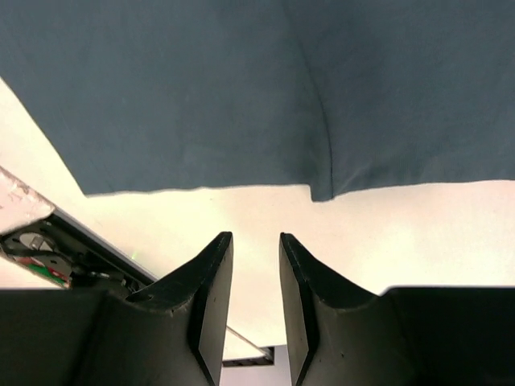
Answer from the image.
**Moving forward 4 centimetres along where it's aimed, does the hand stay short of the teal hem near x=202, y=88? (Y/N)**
Y

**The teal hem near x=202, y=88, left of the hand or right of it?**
left

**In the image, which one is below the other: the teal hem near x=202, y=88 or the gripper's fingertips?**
the gripper's fingertips

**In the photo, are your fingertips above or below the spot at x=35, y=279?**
above

